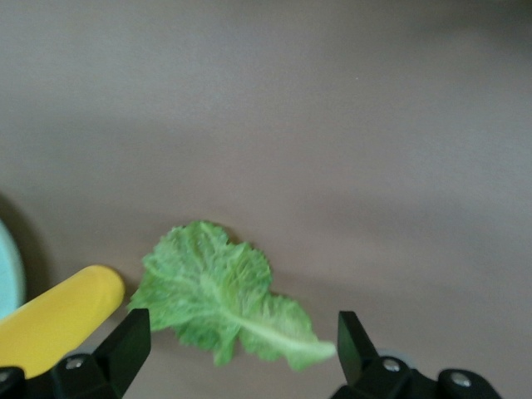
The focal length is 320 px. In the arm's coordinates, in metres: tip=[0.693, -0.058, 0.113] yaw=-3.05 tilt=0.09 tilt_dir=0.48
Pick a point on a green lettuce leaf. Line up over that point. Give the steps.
Green lettuce leaf: pixel (204, 288)
Where the gripper would land: (265, 250)
Offset right in the picture ~ -0.050 m
Offset up in the picture ~ -0.030 m
Picture right, in the arm's axes = (cos(yaw), sin(yaw)) = (cos(-3.05), sin(-3.05)) = (-0.996, -0.091)
Picture up, in the arm's axes = (-sin(yaw), cos(yaw)) = (0.091, -0.996)
Move = offset right * picture right + offset up * picture up = -0.050 * (-0.996, -0.091) + (-0.030) * (0.091, -0.996) = (0.047, 0.034) m
Target = tip + move = (0.693, -0.058) + (0.047, 0.034) = (0.740, -0.024) m
Length of the move = sqrt(0.047**2 + 0.034**2) = 0.058 m
Already lined up (within 0.02 m)? 0.058 >= 0.02, so no
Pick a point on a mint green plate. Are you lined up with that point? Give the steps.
Mint green plate: pixel (12, 270)
Where the gripper would land: (265, 250)
Offset right in the picture ~ -0.212 m
Offset up in the picture ~ -0.013 m
Picture right, in the arm's axes = (cos(yaw), sin(yaw)) = (cos(-3.05), sin(-3.05)) = (-0.996, -0.091)
Picture up, in the arm's axes = (-sin(yaw), cos(yaw)) = (0.091, -0.996)
Move = offset right * picture right + offset up * picture up = -0.212 * (-0.996, -0.091) + (-0.013) * (0.091, -0.996) = (0.210, 0.032) m
Target = tip + move = (0.693, -0.058) + (0.210, 0.032) = (0.903, -0.026) m
Length of the move = sqrt(0.210**2 + 0.032**2) = 0.212 m
Lined up (within 0.02 m)? 0.212 >= 0.02, so no
